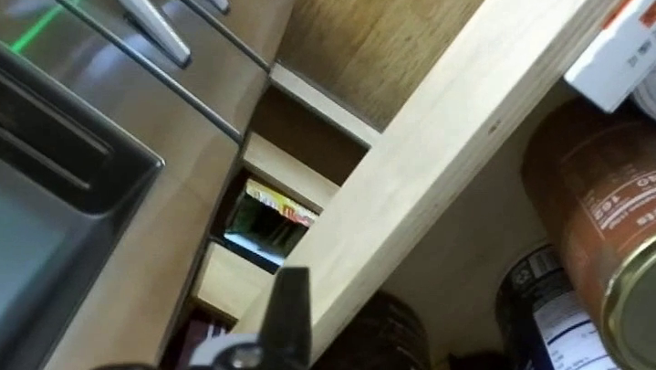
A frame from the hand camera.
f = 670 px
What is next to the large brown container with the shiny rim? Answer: A dark container with a white label is next to it.
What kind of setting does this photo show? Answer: It shows the inside of open wooden drawers or cabinets holding packaged items.
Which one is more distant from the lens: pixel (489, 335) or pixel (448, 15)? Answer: Pixel (448, 15)
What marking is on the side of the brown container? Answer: It has pale printed text on its side.
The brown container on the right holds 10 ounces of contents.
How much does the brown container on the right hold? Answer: 10 ounces
